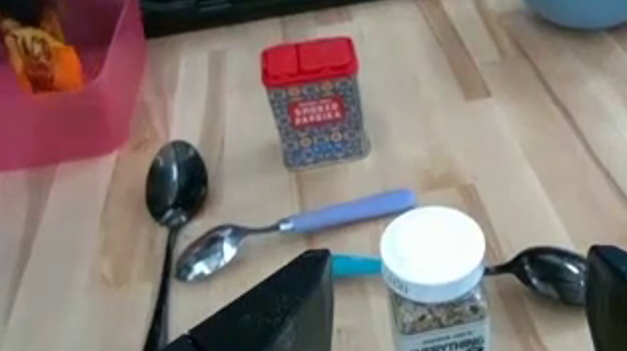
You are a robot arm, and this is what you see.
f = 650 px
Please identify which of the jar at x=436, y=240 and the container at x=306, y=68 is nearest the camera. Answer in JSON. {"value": "jar"}
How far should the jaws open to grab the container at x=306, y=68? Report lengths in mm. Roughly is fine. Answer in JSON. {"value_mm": 59}
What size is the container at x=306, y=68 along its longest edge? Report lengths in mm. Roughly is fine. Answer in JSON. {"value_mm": 89}
